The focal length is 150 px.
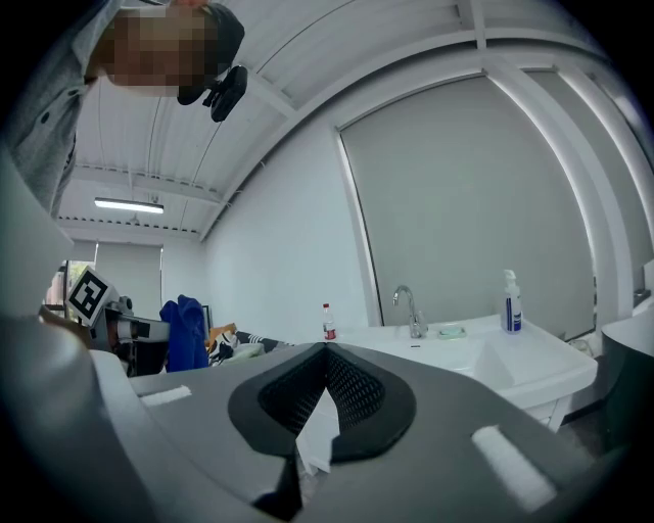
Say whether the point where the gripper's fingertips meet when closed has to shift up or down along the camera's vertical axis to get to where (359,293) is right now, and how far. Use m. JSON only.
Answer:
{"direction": "down", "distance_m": 0.115}

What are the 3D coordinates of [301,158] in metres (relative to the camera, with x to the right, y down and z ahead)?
(-0.234, -0.986, 1.260)

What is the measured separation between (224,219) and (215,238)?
59.8cm

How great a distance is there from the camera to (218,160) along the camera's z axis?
5.155ft

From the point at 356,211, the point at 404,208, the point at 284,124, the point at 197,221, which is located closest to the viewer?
the point at 404,208

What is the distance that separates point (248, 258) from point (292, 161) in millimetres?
1179

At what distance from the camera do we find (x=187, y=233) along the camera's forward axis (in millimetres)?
3009

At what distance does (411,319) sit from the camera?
645 mm

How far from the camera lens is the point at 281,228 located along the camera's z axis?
136.3cm

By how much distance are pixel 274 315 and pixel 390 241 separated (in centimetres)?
118.4

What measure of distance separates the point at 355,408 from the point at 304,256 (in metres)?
1.127

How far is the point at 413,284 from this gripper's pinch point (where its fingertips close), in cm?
93.1

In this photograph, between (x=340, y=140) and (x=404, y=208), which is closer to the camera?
(x=404, y=208)

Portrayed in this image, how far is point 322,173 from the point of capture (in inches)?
43.38

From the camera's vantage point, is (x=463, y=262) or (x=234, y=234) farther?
(x=234, y=234)

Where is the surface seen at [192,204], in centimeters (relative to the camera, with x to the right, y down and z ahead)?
(-247.7, -111.1, 221.0)

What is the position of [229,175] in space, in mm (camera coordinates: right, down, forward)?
(-1453, -1338, 1886)

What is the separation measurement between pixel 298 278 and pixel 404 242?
79.9 cm

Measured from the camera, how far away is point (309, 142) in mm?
1220

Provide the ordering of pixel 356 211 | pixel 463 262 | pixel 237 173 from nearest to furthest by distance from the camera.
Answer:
pixel 463 262, pixel 356 211, pixel 237 173

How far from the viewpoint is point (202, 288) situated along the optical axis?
9.974ft

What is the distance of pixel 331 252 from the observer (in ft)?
3.345

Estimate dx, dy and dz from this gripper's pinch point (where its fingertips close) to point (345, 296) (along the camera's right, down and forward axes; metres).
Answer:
(0.123, 0.143, 0.833)

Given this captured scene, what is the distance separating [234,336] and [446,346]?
5.651ft

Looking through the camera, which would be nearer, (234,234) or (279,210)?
(279,210)

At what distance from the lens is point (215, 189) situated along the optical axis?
2.080m

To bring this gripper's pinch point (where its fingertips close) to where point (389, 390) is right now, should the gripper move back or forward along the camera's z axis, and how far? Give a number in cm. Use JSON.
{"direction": "back", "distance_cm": 5.5}
